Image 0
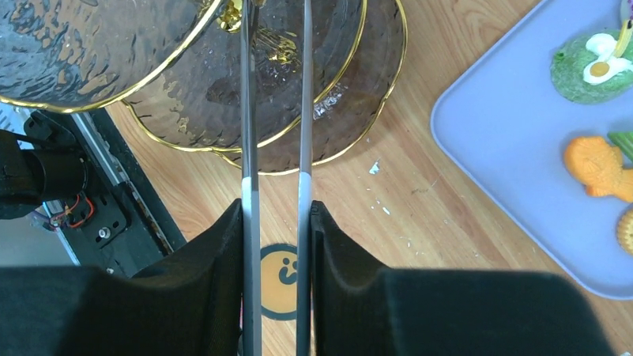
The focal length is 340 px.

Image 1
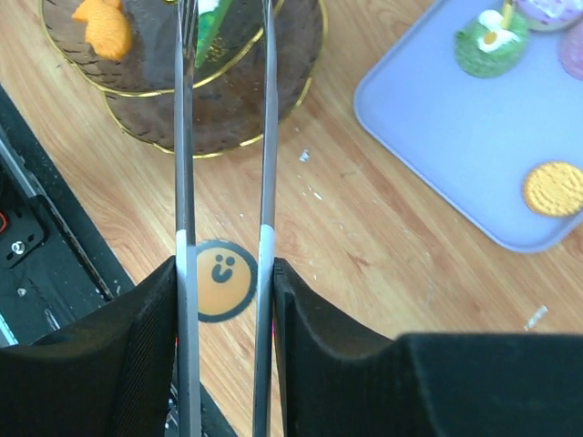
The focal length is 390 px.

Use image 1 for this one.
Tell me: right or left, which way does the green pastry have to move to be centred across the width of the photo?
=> left
